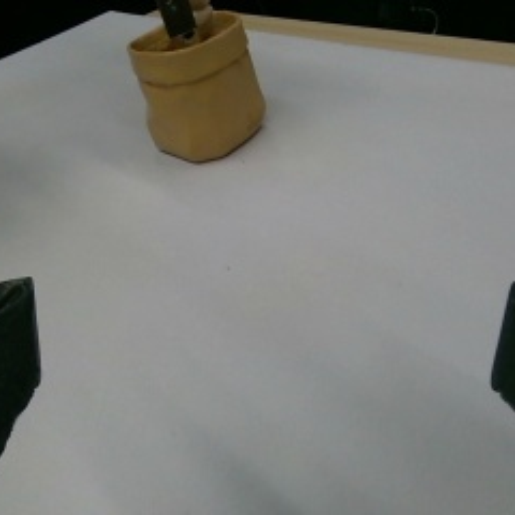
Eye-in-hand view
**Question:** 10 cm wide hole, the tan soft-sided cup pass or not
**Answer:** Yes.

